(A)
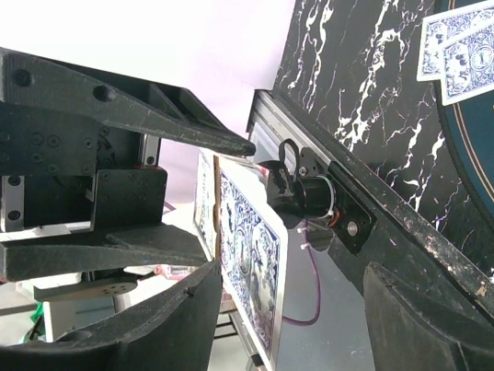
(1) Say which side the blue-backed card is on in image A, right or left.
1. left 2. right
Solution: 2
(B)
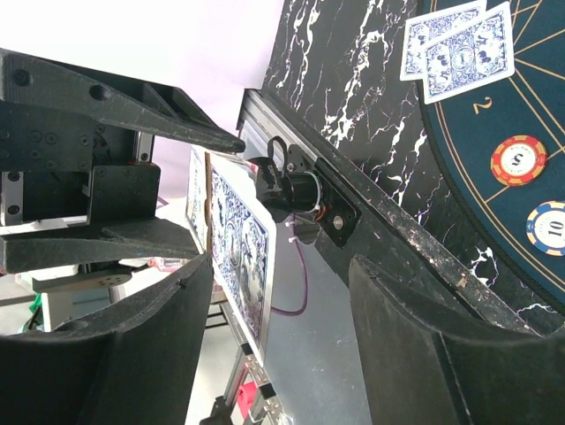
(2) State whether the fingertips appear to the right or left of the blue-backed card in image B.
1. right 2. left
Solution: 2
